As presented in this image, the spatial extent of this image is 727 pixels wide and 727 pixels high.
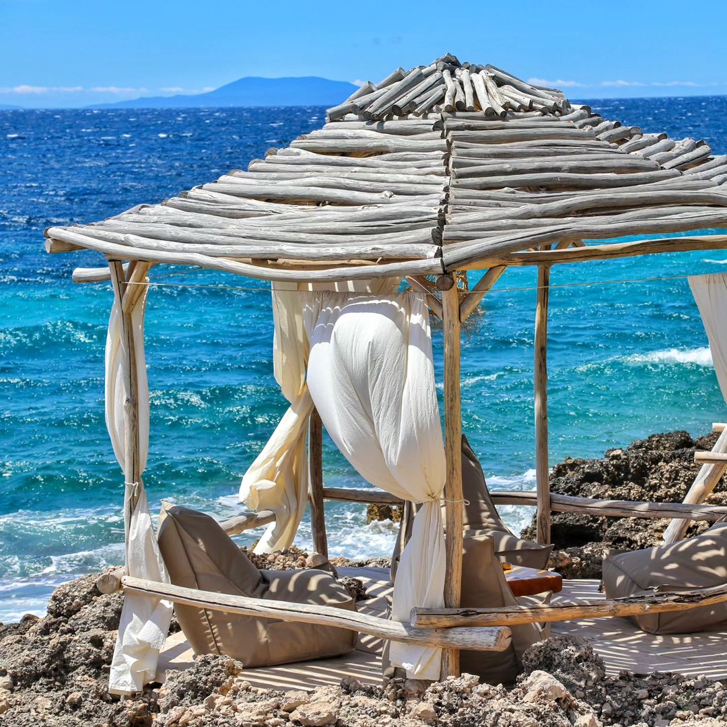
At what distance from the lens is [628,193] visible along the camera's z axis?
9.55 meters

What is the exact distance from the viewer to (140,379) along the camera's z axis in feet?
33.9

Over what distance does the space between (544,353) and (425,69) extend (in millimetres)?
2104

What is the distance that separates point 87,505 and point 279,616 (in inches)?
628

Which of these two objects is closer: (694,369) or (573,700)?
(573,700)

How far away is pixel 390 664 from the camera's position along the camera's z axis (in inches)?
372

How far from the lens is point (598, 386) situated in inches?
1367

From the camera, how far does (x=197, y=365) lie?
37.7 m

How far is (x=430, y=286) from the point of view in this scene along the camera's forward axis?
33.7 feet

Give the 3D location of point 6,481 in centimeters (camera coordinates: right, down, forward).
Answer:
(-485, 160, 2694)

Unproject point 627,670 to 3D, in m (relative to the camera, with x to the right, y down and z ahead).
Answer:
(1.29, 1.50, 9.69)

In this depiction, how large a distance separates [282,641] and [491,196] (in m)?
2.51

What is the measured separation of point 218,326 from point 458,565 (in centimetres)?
3418

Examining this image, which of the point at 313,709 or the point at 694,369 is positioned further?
the point at 694,369

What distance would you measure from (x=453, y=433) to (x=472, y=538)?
2.86 ft

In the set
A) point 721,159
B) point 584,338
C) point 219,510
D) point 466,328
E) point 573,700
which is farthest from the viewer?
point 584,338

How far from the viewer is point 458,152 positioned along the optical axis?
11039 mm

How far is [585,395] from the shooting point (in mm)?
33687

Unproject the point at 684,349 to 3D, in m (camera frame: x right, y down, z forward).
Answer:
(6.37, -0.27, 39.41)

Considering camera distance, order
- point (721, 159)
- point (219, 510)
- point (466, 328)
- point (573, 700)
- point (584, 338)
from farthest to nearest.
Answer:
point (584, 338) → point (219, 510) → point (466, 328) → point (721, 159) → point (573, 700)

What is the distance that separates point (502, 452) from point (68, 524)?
6.96m

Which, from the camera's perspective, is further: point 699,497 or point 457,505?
point 699,497

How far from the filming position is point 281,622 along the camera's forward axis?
10.2 metres
